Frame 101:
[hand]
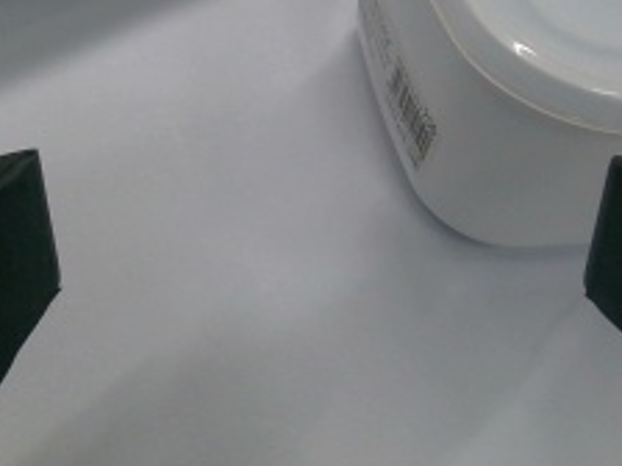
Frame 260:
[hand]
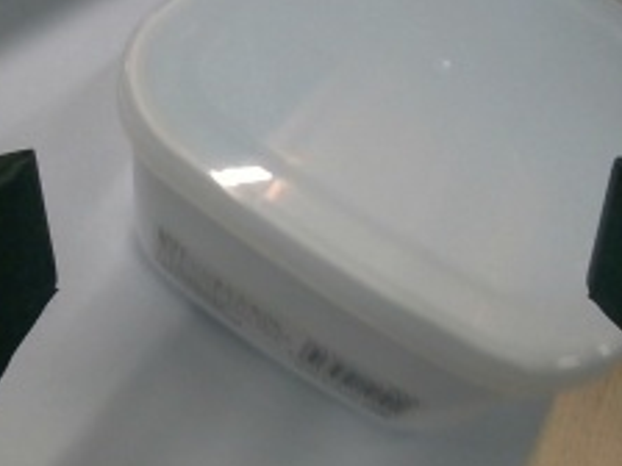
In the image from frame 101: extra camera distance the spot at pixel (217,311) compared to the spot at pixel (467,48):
27 mm.
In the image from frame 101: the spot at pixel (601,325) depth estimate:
155 mm.
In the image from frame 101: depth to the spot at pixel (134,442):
126 mm.
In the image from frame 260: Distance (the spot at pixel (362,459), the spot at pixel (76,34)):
159 mm.
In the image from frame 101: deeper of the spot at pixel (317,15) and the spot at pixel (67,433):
The spot at pixel (317,15).
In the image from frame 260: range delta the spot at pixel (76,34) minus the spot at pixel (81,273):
40 mm.
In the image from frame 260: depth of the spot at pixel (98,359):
147 mm.
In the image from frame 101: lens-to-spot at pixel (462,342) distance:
148 mm.
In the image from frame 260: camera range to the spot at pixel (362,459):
152 mm.
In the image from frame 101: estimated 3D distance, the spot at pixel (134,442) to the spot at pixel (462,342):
78 mm.
